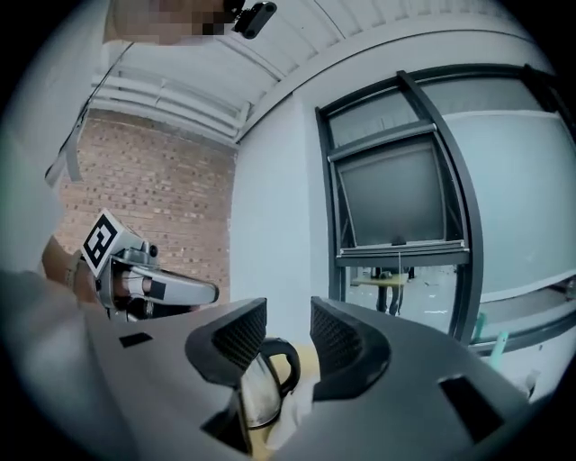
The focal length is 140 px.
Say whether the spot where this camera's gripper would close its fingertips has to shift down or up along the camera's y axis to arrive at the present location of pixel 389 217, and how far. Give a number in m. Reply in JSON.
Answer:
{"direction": "up", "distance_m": 0.152}

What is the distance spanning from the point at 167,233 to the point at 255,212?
2.968 feet

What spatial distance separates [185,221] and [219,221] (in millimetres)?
367

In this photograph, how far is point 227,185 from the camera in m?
1.57

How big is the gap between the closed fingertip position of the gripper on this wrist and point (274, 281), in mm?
907

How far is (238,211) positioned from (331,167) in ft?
3.44

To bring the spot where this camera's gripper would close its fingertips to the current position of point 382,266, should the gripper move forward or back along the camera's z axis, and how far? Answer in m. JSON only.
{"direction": "forward", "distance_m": 0.621}

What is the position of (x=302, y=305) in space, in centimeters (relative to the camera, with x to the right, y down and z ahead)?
(8.3, 46.3, 76.9)

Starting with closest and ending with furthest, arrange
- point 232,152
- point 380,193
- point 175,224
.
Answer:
point 380,193
point 175,224
point 232,152

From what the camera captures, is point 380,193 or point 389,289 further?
point 389,289

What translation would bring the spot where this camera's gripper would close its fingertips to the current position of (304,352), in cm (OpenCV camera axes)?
(6.6, 41.9, 31.1)

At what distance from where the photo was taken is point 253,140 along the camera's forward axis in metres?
1.44

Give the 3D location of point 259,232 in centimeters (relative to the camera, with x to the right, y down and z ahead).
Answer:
(-25.1, 2.1, 113.1)

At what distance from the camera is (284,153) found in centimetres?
102.1

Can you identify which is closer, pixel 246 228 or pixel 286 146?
pixel 286 146

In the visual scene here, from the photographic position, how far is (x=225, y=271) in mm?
1449

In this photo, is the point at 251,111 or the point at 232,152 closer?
the point at 251,111

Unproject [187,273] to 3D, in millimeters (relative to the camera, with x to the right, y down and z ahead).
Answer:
(-1033, 437, 1158)

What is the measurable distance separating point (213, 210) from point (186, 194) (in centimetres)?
34.1

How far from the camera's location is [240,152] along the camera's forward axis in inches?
63.96

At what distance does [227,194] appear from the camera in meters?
1.56

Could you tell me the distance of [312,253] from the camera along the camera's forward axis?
80.0 cm

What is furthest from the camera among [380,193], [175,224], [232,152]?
[232,152]

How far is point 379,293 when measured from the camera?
136.9cm

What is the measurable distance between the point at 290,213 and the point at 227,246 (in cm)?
98.5

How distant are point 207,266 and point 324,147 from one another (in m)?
1.66

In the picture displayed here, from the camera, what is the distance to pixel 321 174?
3.304ft
